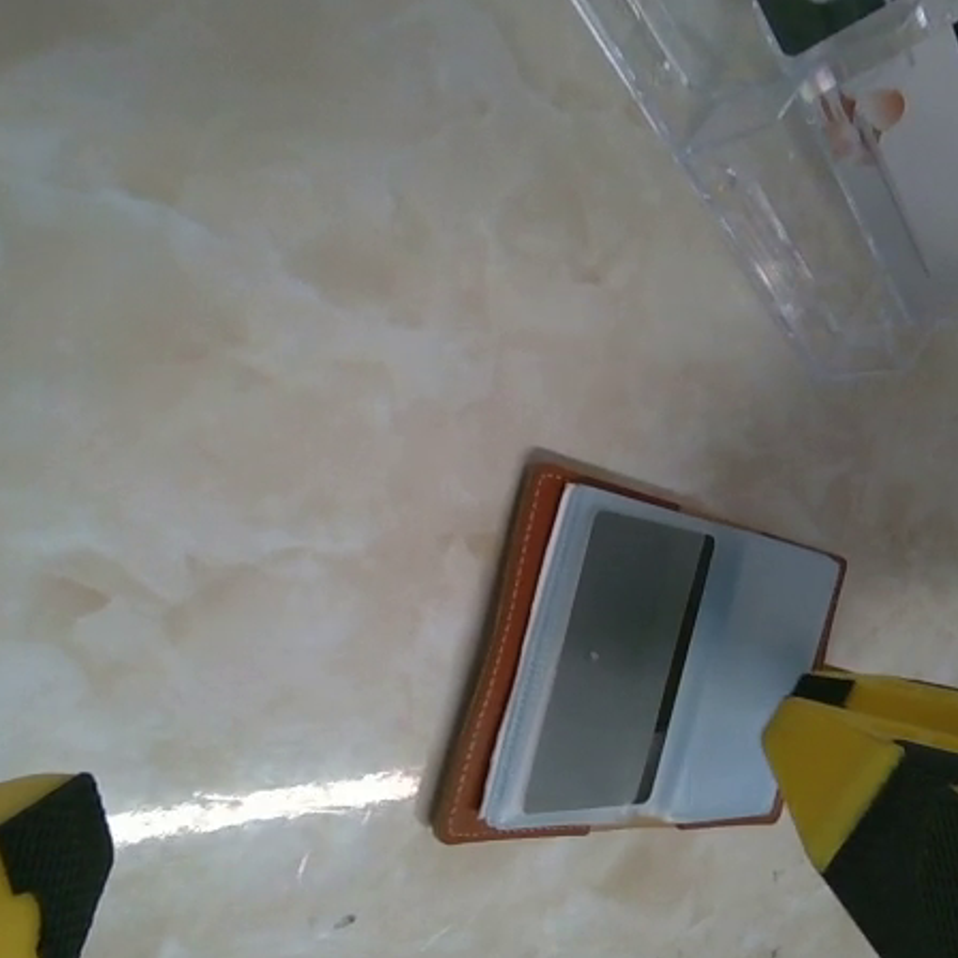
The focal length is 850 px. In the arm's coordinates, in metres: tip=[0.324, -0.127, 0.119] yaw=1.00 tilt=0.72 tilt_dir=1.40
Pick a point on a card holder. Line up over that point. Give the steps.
Card holder: pixel (640, 657)
Going straight down, the gripper lands at: (195, 602)
Gap right in the picture: about 0.122 m
Gap up in the picture: about -0.036 m
Picture right, in the arm's axes = (cos(yaw), sin(yaw)) = (cos(1.00), sin(1.00)) = (0.540, 0.841)
Picture up, in the arm's axes = (-sin(yaw), cos(yaw)) = (-0.841, 0.540)
Move = gap right * picture right + gap up * picture up = 0.122 * (0.540, 0.841) + (-0.036) * (-0.841, 0.540) = (0.096, 0.083) m
New position = tip + move = (0.324, -0.127) + (0.096, 0.083) = (0.420, -0.044) m
Distance to move = sqrt(0.096^2 + 0.083^2) = 0.127 m
Lined up already (within 0.02 m)? 0.127 >= 0.02, so no
